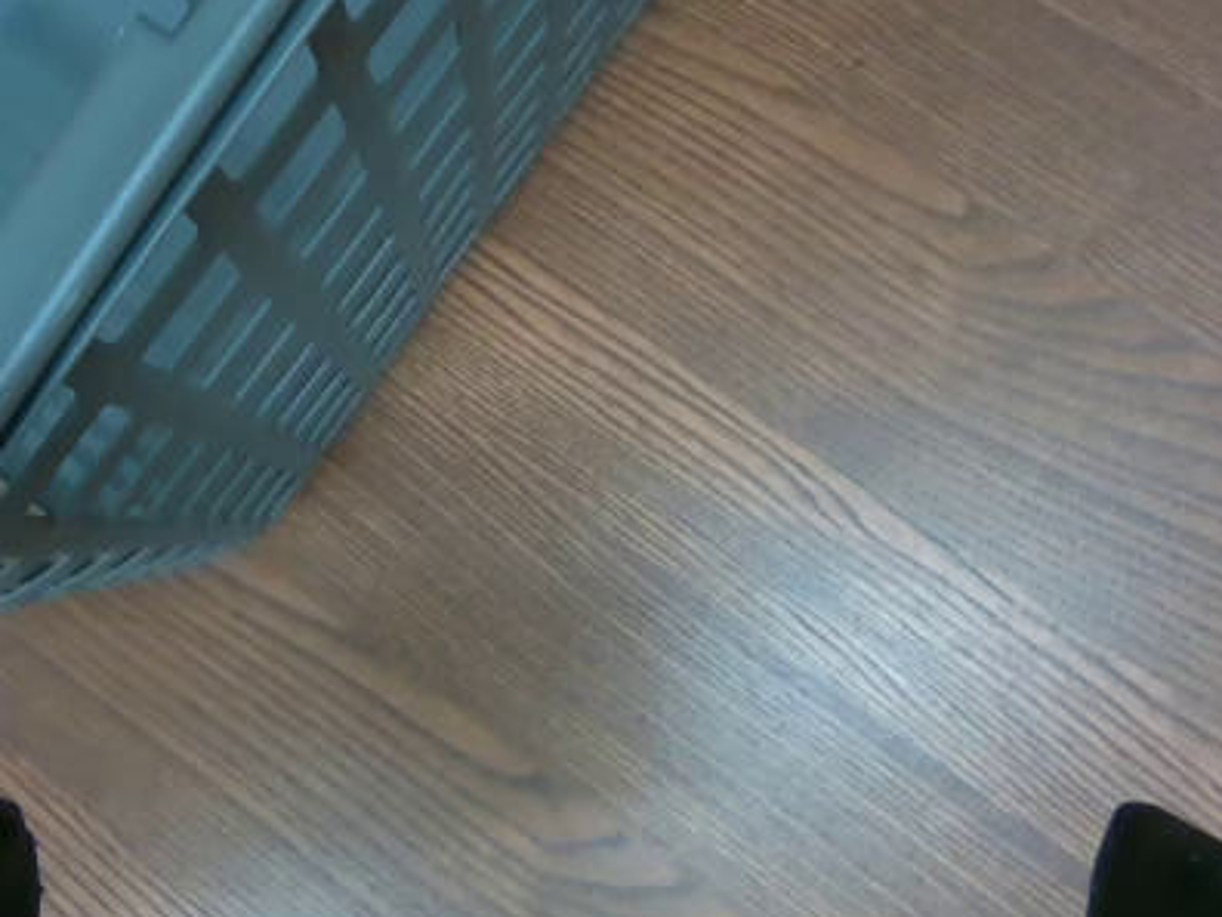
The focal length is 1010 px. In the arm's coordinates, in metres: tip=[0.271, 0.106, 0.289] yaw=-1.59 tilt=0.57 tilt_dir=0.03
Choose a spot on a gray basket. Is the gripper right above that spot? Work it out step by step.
Gray basket: pixel (10, 230)
Going straight down, the gripper lands at: (567, 684)
Gap right in the picture: about -0.075 m
Gap up in the picture: about 0.077 m
Picture right, in the arm's axes = (cos(yaw), sin(yaw)) = (cos(-1.59), sin(-1.59)) = (-0.019, -1.000)
Picture up, in the arm's axes = (-sin(yaw), cos(yaw)) = (1.000, -0.019)
Move = gap right * picture right + gap up * picture up = -0.075 * (-0.019, -1.000) + 0.077 * (1.000, -0.019) = (0.078, 0.074) m
Goal = tip + move = (0.271, 0.106) + (0.078, 0.074) = (0.349, 0.180) m
Distance to move = sqrt(0.078^2 + 0.074^2) = 0.108 m
Lined up (within 0.02 m)? 0.108 >= 0.02, so no
